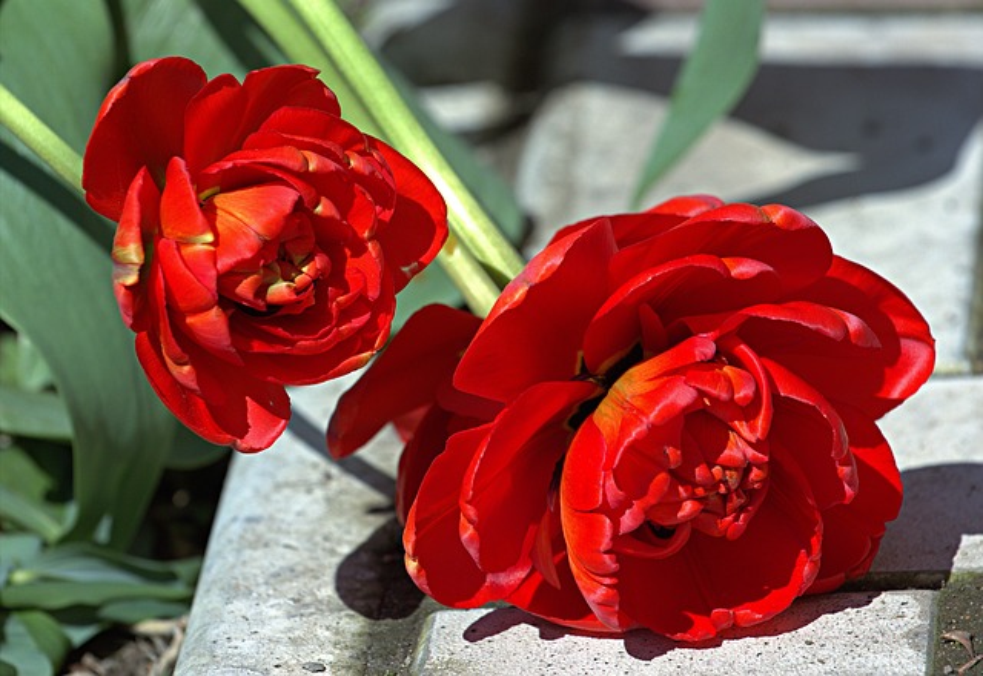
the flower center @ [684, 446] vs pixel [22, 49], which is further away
Pixel [22, 49].
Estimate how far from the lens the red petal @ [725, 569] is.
42.9 cm.
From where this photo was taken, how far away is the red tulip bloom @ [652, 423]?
39.9 cm.
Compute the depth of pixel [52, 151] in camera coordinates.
44.4 cm.
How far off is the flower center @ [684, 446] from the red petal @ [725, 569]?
3.4 cm.
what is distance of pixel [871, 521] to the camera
43.7 cm.
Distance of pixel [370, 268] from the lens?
41.1 cm.
